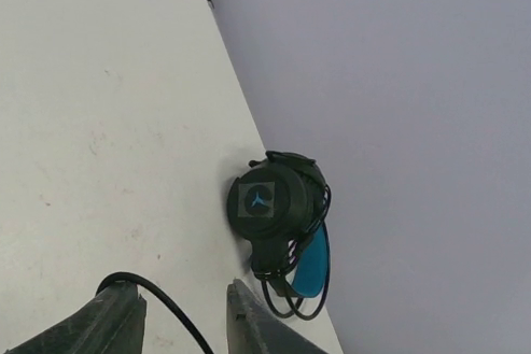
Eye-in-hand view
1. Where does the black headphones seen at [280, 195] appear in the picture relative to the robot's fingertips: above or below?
above
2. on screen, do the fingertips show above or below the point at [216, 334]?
above
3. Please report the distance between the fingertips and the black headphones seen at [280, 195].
about 0.405 m
